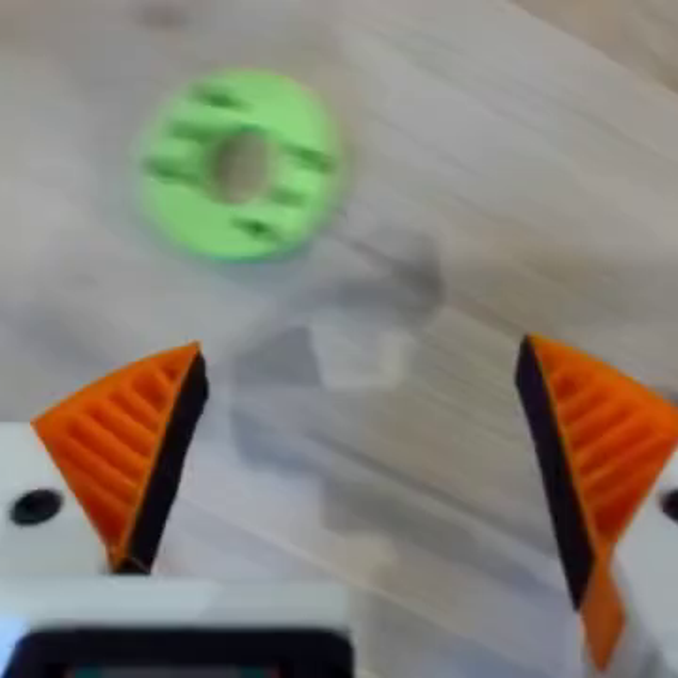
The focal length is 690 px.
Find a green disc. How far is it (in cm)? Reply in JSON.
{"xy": [242, 102], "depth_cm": 31.8}
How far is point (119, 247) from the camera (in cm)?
34.1
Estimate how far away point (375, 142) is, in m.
0.335
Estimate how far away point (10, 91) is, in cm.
34.2
